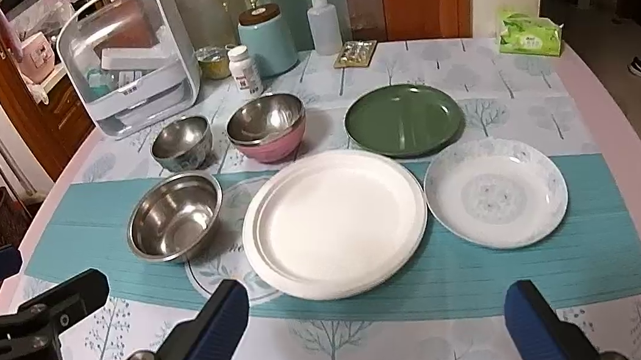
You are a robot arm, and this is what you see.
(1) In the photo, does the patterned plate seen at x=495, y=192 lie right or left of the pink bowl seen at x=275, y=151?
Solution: right
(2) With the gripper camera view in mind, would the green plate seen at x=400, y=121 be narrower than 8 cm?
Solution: no
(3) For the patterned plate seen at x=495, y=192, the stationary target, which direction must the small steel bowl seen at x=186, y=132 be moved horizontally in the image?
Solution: right
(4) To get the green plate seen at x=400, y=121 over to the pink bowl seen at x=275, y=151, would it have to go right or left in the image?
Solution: left
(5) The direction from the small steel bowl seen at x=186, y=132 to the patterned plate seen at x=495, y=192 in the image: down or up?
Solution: down
